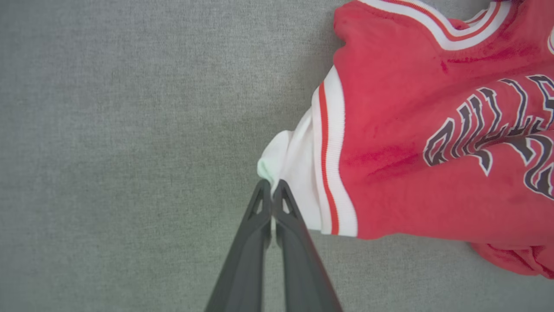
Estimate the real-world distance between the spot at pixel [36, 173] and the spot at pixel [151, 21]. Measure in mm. 157 millimeters
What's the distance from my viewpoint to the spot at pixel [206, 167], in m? 0.171 meters
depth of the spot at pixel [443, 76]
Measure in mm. 159 millimeters
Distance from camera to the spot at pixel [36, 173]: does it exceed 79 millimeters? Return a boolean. True
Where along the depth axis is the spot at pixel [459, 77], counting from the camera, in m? 0.162 meters
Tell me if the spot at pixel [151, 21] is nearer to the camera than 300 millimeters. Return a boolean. True
